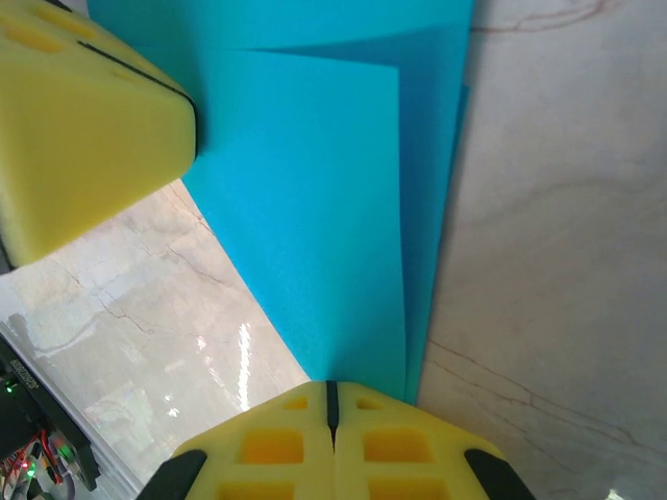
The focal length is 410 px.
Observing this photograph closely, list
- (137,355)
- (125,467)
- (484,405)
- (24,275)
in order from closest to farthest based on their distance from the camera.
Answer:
1. (484,405)
2. (137,355)
3. (24,275)
4. (125,467)

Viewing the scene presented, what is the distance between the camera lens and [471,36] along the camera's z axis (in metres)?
0.05

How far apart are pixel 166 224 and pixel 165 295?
0.095ft

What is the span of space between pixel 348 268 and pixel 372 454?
3.2cm

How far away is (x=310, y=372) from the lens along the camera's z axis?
96mm

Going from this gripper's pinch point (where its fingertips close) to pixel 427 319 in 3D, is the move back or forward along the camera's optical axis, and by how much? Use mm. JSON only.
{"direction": "back", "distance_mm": 23}

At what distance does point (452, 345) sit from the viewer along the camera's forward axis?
0.07 m

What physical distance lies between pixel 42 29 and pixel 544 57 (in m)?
0.07

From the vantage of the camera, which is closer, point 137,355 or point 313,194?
point 313,194

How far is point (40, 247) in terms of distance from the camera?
2.46 inches

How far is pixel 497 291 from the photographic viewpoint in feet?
0.20

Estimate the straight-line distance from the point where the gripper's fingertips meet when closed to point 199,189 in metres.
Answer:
0.06

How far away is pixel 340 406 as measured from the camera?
77mm

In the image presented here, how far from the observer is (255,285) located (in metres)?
0.10

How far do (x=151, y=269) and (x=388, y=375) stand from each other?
87 mm

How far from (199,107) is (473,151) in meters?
0.05

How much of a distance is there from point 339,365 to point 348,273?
0.077 ft

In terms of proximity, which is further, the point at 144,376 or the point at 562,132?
the point at 144,376

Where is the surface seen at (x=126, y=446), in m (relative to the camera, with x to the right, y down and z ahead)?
(-0.122, 0.118, 0.245)

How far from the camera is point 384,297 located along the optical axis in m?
0.07

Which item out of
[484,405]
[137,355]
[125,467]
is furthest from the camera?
[125,467]

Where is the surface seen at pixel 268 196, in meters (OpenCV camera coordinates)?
(-0.012, -0.011, 0.079)

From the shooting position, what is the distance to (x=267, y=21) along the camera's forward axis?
64mm

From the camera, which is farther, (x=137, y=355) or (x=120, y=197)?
(x=137, y=355)

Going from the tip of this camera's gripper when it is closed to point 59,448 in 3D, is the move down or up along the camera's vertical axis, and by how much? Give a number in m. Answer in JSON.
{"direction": "down", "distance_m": 0.132}

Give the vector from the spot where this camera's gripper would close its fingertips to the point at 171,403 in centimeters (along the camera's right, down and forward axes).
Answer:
(-6.6, 2.7, 7.4)

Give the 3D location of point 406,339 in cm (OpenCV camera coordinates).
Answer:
(1.4, 1.5, 7.2)
